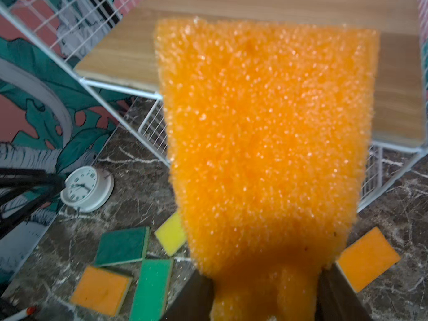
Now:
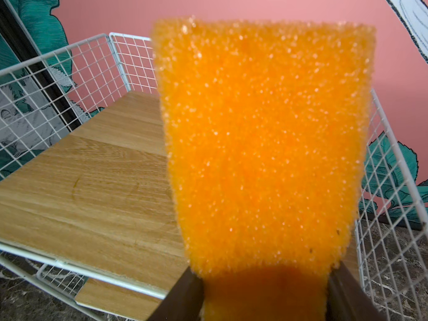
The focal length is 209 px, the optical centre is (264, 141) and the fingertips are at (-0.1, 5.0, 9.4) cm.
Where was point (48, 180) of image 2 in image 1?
[130, 40]
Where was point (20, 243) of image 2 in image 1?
[127, 79]
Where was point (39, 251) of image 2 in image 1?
[142, 84]
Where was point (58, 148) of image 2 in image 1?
[129, 18]
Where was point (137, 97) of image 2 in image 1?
out of view
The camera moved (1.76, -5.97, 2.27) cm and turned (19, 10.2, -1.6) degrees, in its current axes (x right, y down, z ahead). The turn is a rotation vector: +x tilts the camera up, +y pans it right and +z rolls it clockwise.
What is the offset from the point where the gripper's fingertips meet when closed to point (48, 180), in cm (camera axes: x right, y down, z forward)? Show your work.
Match in image 1: (130, 40)
Lens distortion: small, but non-square pixels can throw off triangulation
Depth ≈ 17.6 cm
Right of the camera ≈ -18.3 cm
Down from the camera ≈ 3.1 cm
From the fingertips = (right, down, depth) - fingertips = (-18.3, 3.1, 17.6) - (-0.1, 5.0, 9.4) = (-18.2, -1.9, 8.2) cm
Is that point where the fingertips would close? no
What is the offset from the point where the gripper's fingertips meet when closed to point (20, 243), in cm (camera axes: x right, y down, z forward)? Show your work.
Match in image 1: (127, 79)
Lens distortion: small, but non-square pixels can throw off triangulation
Depth ≈ 14.0 cm
Right of the camera ≈ -16.4 cm
Down from the camera ≈ 6.4 cm
From the fingertips = (right, down, depth) - fingertips = (-16.4, 6.4, 14.0) - (-0.1, 5.0, 9.4) = (-16.3, 1.4, 4.6) cm
Is that point where the fingertips would close? no
